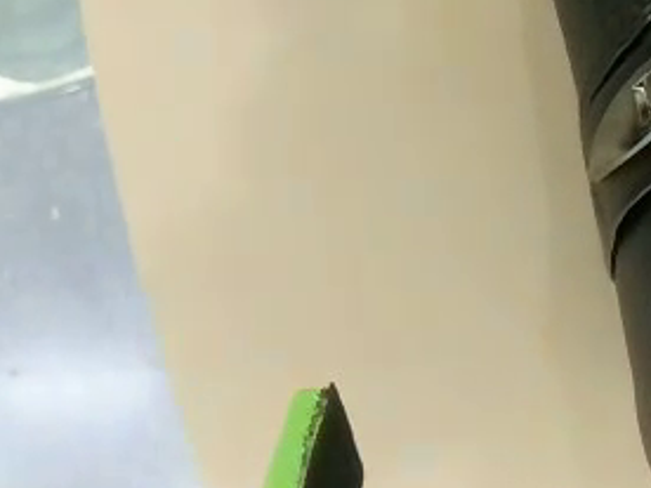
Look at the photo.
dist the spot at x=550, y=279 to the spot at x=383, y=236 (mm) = 46
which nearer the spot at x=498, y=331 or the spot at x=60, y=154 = spot at x=498, y=331
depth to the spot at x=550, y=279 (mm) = 223
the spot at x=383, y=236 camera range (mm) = 224
